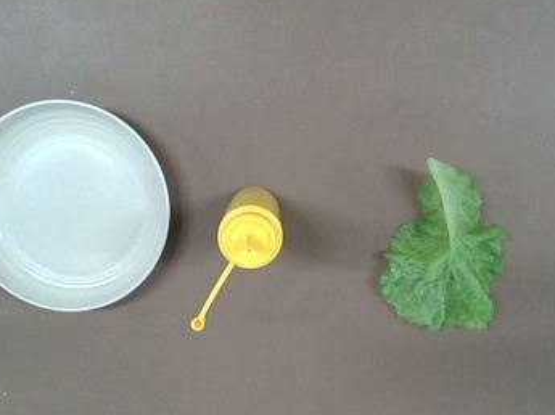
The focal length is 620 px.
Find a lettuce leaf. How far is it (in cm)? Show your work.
Pixel: (446, 259)
Edge pixels: (429, 329), (463, 173)
Apparent span = √((463 - 429)² + (329 - 173)²) = 160 px
True span ≈ 15.2 cm
Distance = focal length · true span / apparent span = 620 · 15.2 / 160 = 58.9 cm
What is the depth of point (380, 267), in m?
0.603
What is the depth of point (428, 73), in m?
0.574
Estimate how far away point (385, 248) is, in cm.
60.0
